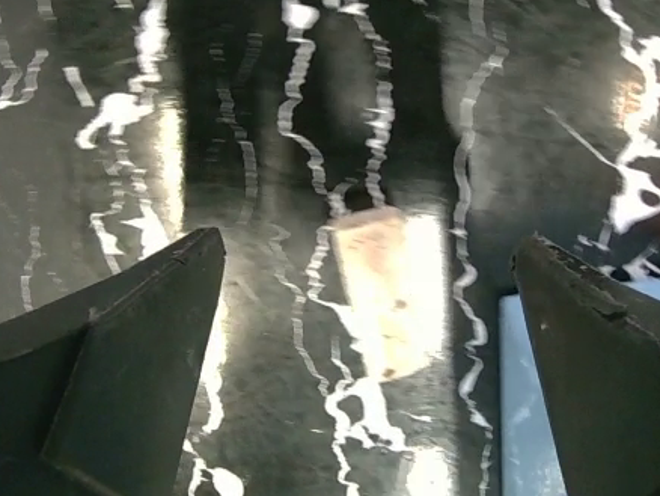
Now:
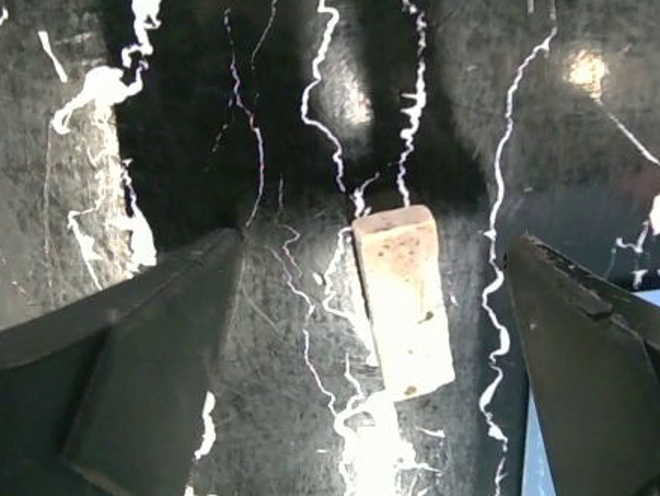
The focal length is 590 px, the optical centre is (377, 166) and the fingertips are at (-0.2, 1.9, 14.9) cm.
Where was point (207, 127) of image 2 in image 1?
[202, 141]
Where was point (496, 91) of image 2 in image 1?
[452, 104]
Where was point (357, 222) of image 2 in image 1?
[332, 220]
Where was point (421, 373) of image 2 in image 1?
[397, 356]
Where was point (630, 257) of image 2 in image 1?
[595, 254]
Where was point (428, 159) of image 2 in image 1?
[396, 165]
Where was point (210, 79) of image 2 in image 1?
[204, 101]
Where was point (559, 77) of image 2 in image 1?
[512, 91]
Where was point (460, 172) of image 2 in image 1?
[424, 177]
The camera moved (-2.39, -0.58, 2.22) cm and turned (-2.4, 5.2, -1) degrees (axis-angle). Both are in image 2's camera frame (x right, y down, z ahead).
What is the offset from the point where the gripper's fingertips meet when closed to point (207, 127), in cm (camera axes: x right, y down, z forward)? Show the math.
In image 1: (202, 141)
Lens distortion: small
Without the rotation = (202, 141) rotated by (2.4, -5.2, 1) degrees = (142, 111)
Parallax in x = 142 - 207 = -65 px
Pixels from centre = 142 - 377 = -235 px
Depth = (focal length · move right - pixels from centre · move ahead) / parallax = (590 · (-2.39) - (-235) · 2.22) / (-65) = (-1410.1 - (-521.7)) / (-65) = -888.4 / (-65) = 13.7 cm
Right of the camera = (x - centre x) · depth / focal length = (207 - 377) · 13.7 / 590 = -3.9 cm
Down from the camera = (y - centre y) · depth / focal length = (127 - 166) · 13.7 / 590 = -0.9 cm
Offset = (right, down, depth) - fingertips = (-3.9, -0.9, 13.7) - (-0.2, 1.9, 14.9) = (-3.7, -2.8, -1.2) cm
Between the fingers? no
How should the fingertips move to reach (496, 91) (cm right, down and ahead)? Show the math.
In image 1: (452, 104)
Lens distortion: small
Without the rotation = (452, 104) rotated by (2.4, -5.2, 1) degrees = (400, 80)
Parallax in x = 400 - 496 = -96 px
Pixels from centre = 400 - 377 = 23 px
Depth = (focal length · move right - pixels from centre · move ahead) / parallax = (590 · (-2.39) - 23 · 2.22) / (-96) = (-1410.1 - 51.06) / (-96) = -1461.16 / (-96) = 15.2 cm
Right of the camera = (x - centre x) · depth / focal length = (496 - 377) · 15.2 / 590 = 3.1 cm
Down from the camera = (y - centre y) · depth / focal length = (91 - 166) · 15.2 / 590 = -1.9 cm
Offset = (right, down, depth) - fingertips = (3.1, -1.9, 15.2) - (-0.2, 1.9, 14.9) = (3.3, -3.8, 0.3) cm
Between the fingers? no
